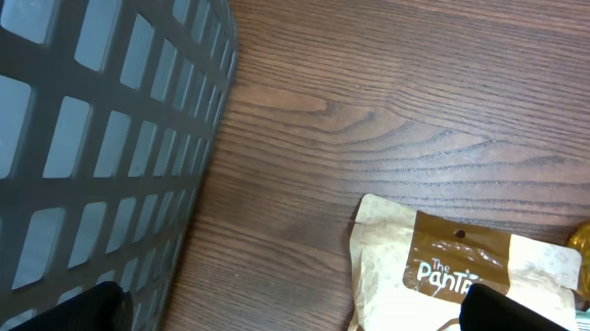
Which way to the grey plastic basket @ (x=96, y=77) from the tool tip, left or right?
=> Left.
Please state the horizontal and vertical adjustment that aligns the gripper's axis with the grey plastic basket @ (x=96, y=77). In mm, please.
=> 70 mm to the left, then 54 mm up.
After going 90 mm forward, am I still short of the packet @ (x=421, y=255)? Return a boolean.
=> True
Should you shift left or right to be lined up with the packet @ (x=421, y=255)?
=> Right.
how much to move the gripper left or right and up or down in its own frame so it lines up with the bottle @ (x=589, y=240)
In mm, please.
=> 213 mm to the right, then 64 mm down.
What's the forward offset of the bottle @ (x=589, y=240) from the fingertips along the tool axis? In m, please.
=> 0.119 m.
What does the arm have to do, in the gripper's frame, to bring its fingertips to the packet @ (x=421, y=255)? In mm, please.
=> 100 mm to the right, then 80 mm down, then 123 mm forward.
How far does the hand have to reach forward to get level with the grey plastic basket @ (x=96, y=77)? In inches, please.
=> 2.3 in.
